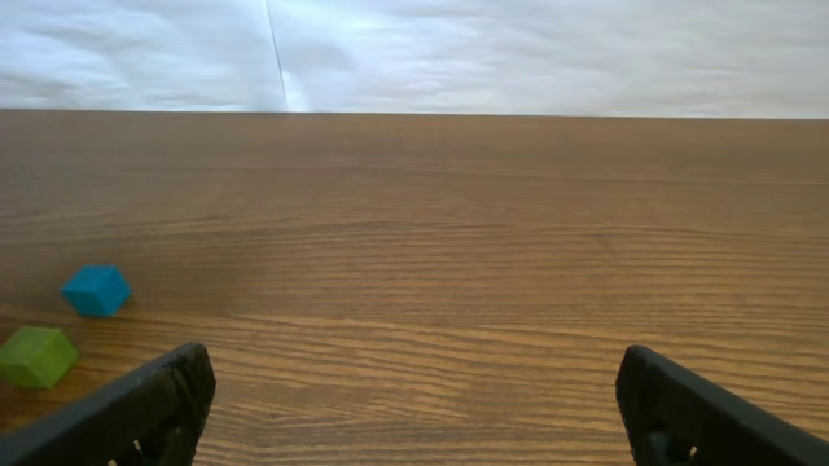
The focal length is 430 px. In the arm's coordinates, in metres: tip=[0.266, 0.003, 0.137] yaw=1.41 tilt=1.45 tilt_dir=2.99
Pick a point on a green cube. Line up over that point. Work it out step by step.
Green cube: at (36, 356)
Where the gripper would land: below the image
Offset right in the image ≈ -0.227 m
Offset up in the image ≈ 0.094 m
Image right, in the arm's axes = (cos(yaw), sin(yaw)) = (cos(1.41), sin(1.41)) = (0.160, 0.987)
Image up, in the arm's axes = (-sin(yaw), cos(yaw)) = (-0.987, 0.160)
Move = offset right × image right + offset up × image up = -0.227 × (0.160, 0.987) + 0.094 × (-0.987, 0.160) = (-0.129, -0.209) m
Goal = tip + move = (0.266, 0.003) + (-0.129, -0.209) = (0.137, -0.206) m
Distance to move = √((-0.129)² + (-0.209)²) = 0.246 m
Lined up to begin with (within 0.02 m)? 0.246 ≥ 0.02, so no
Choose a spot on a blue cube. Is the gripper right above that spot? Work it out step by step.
Blue cube: at (96, 289)
Where the gripper would land: below the image
Offset right in the image ≈ -0.231 m
Offset up in the image ≈ 0.155 m
Image right, in the arm's axes = (cos(yaw), sin(yaw)) = (cos(1.41), sin(1.41)) = (0.160, 0.987)
Image up, in the arm's axes = (-sin(yaw), cos(yaw)) = (-0.987, 0.160)
Move = offset right × image right + offset up × image up = -0.231 × (0.160, 0.987) + 0.155 × (-0.987, 0.160) = (-0.190, -0.203) m
Goal = tip + move = (0.266, 0.003) + (-0.190, -0.203) = (0.076, -0.200) m
Distance to move = √((-0.190)² + (-0.203)²) = 0.278 m
Lined up (within 0.02 m)? 0.278 ≥ 0.02, so no
